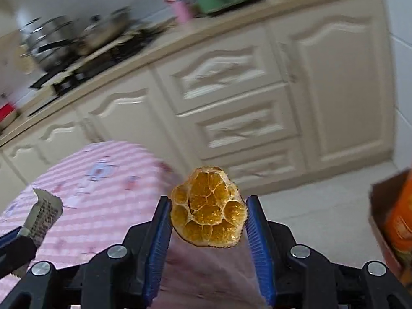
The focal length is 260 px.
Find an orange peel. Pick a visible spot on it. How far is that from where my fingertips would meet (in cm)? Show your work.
Where the fingertips would meet: pixel (211, 210), depth ≈ 12.9 cm
Orange peel: pixel (208, 211), depth ≈ 11.8 cm
Forward = object depth − fingertip depth = 11.8 − 12.9 = -1.1 cm
Right of the fingertips ≈ -0.2 cm
Down from the fingertips ≈ -0.2 cm
Straight-line distance = √(forward² + right² + down²) = √((-1.1)² + (-0.2)² + (-0.2)²) = 1.1 cm
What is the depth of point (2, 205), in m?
1.142
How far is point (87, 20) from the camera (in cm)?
128.0
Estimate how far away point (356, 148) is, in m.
0.947
